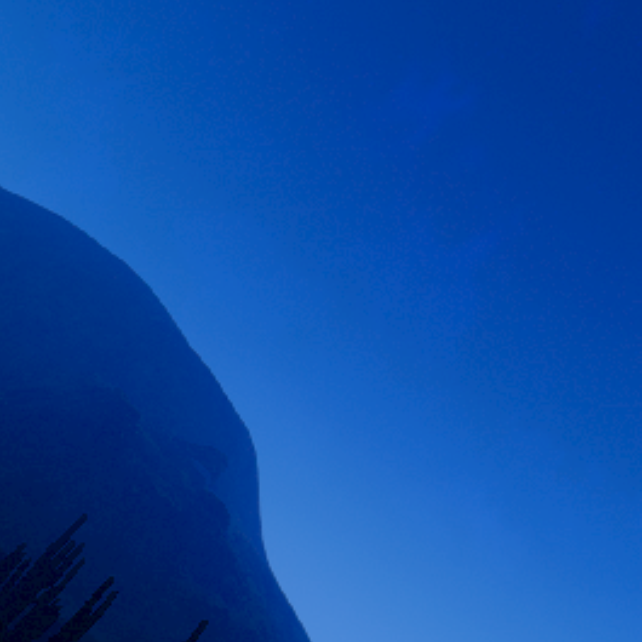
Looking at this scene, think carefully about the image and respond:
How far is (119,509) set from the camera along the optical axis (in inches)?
3020

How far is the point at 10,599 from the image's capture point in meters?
38.9

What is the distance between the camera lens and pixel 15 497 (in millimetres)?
70877

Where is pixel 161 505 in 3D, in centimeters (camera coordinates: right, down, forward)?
(-1409, 1735, 8196)

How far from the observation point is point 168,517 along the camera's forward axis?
81.2m

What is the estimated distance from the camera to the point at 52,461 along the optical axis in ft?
254

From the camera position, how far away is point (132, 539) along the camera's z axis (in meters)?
75.0

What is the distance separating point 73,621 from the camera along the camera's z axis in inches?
1223

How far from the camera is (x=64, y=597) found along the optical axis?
65.1 m

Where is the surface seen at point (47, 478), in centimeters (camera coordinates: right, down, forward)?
(-2204, 1304, 7489)

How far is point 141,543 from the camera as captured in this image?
7549 centimetres
